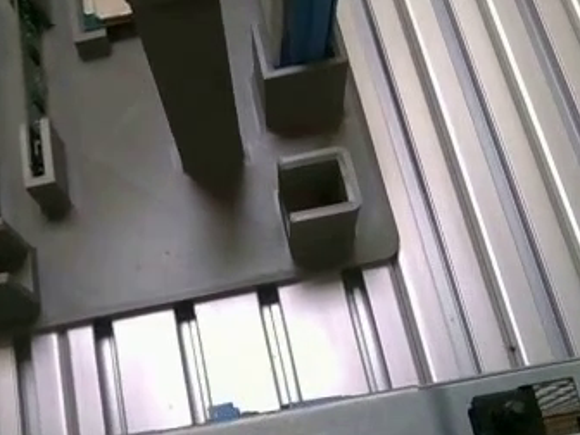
Would the grey holder located at [320, 192] go between two walls 2 cm apart? True or false?
False
please estimate depth for the grey holder located at [320, 192]
In cm, please.
~29.8 cm
